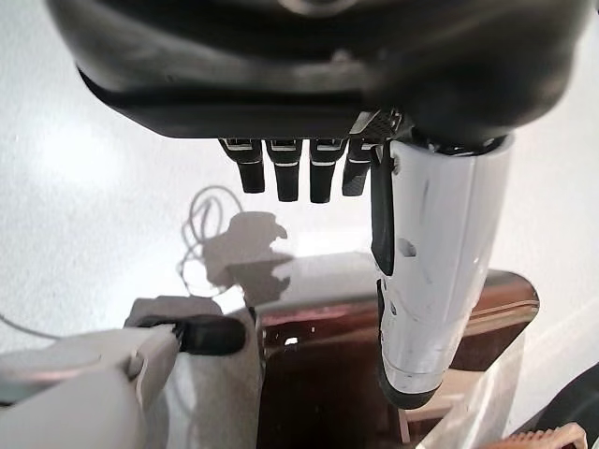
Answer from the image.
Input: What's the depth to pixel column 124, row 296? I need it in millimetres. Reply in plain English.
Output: Looks like 469 mm.
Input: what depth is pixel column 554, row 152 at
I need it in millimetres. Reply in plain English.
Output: 867 mm, roughly.
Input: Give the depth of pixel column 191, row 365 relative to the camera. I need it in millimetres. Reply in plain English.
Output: 473 mm.
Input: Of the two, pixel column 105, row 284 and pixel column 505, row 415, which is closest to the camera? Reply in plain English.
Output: Pixel column 105, row 284 is in front.
